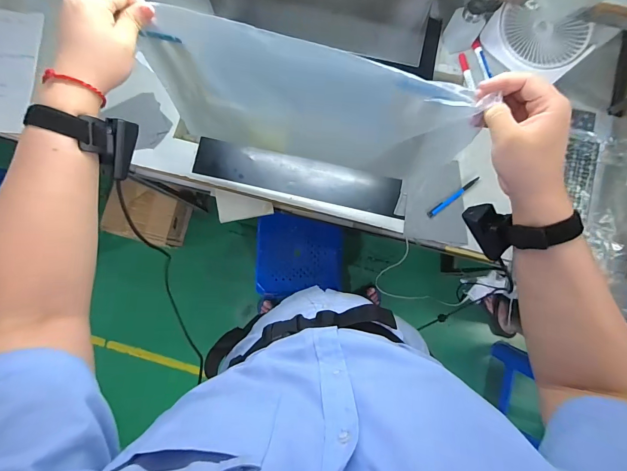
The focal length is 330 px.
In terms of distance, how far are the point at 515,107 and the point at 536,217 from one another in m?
0.121

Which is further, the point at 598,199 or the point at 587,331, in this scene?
the point at 598,199

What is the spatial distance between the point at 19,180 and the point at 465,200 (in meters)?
0.748

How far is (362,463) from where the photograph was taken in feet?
0.744

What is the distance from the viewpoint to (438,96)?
0.343 metres

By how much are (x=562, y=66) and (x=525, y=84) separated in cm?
50.4

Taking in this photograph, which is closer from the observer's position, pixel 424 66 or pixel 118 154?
pixel 118 154

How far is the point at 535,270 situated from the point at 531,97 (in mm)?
182

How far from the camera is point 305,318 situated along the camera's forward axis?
0.456 m

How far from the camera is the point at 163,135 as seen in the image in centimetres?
75.4

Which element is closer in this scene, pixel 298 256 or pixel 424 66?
pixel 424 66

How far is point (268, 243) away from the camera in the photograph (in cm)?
109.5

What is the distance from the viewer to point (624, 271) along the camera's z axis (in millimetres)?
715

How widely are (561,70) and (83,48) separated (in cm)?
82.9

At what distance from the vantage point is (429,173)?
0.735 meters

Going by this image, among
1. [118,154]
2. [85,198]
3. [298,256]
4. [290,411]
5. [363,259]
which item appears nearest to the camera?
[290,411]

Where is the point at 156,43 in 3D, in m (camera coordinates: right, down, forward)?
(-0.199, -0.244, 0.422)

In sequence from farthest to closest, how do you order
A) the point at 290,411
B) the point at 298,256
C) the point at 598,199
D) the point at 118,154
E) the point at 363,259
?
the point at 363,259 → the point at 298,256 → the point at 598,199 → the point at 118,154 → the point at 290,411

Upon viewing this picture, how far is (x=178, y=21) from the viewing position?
381mm

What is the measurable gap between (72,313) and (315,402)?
9.46 inches

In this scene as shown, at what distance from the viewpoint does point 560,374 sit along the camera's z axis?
0.365m

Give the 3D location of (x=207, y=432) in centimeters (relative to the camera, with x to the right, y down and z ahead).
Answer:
(-7.6, 14.1, 23.8)

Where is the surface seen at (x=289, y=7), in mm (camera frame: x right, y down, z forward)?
(-57, -547, 796)
